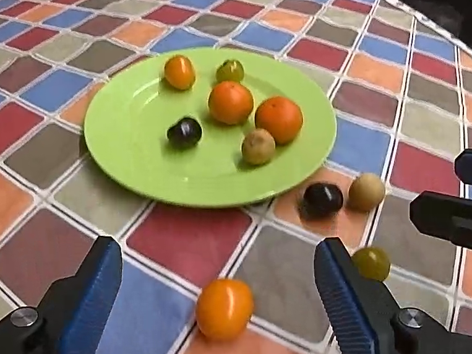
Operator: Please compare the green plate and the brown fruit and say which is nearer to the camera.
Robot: the brown fruit
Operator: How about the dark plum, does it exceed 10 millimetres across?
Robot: yes
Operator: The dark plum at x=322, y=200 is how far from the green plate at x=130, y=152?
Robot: approximately 154 millimetres
